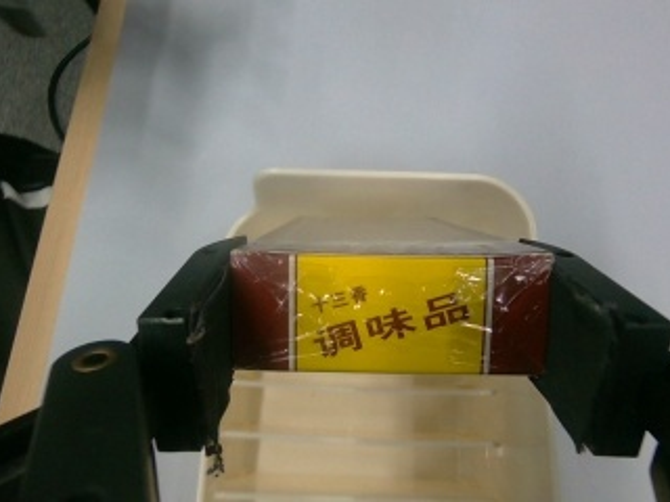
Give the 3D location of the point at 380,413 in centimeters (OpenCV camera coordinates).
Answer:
(2.6, 9.3, 26.0)

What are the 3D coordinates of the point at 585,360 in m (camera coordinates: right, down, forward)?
(0.038, 0.016, 0.068)

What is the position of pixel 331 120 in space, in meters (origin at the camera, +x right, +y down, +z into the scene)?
(-0.002, -0.090, 0.315)

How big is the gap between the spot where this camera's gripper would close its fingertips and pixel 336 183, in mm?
100

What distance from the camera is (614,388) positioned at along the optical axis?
0.212ft

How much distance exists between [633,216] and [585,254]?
0.04 m

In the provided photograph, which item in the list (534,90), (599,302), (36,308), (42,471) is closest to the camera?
(42,471)

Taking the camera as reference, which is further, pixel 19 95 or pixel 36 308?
pixel 19 95

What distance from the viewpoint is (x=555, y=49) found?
0.33 m

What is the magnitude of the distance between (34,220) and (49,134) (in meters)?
0.77

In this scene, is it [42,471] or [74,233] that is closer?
[42,471]

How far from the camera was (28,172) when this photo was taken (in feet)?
1.50

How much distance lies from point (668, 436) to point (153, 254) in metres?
0.28

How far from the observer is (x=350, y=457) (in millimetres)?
255

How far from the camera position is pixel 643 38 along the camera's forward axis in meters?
0.33

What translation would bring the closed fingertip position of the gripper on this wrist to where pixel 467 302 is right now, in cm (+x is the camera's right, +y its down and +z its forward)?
(1.3, 0.2, -3.8)

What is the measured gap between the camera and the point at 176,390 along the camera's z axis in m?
0.07

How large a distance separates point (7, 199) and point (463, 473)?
0.38 m

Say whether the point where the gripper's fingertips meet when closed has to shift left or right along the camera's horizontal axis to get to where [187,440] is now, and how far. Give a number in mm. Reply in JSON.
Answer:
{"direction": "left", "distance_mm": 31}

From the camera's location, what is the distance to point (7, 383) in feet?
0.92

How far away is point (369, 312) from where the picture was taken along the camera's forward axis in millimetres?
73

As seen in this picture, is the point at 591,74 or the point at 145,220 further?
the point at 591,74

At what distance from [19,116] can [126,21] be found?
2.799 feet

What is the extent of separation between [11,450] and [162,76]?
1.026ft

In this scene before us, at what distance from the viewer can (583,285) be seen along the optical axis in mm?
70

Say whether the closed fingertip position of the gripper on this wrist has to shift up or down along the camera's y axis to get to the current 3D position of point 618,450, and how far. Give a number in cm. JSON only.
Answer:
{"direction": "down", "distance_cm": 2.4}

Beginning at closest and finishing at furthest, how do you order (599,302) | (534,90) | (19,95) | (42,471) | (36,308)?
(42,471) < (599,302) < (36,308) < (534,90) < (19,95)
